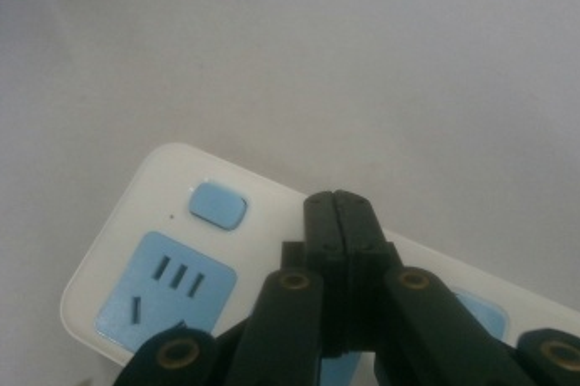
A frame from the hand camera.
need width of the blue button at (218, 205)
Roughly is fine. -> 12 millimetres.
Checking: how far is the blue button at (218, 205) from my camera right now? Roughly is fine. -> 119 millimetres.
Give me a length estimate for the blue button at (218, 205). Roughly is fine. -> 18 millimetres.
